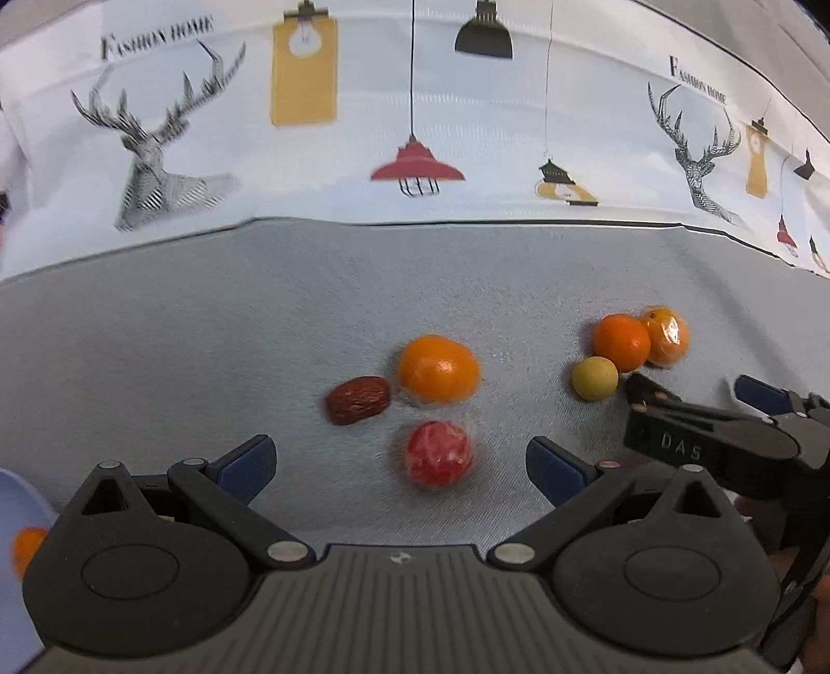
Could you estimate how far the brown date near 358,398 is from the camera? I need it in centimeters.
18.7 cm

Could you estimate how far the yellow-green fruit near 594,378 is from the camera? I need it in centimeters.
19.8 cm

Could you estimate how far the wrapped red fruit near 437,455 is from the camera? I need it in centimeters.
16.3 cm

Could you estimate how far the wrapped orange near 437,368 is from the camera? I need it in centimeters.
18.3 cm

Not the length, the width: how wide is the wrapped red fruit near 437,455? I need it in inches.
1.3 in

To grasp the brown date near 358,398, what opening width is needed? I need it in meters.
0.021 m

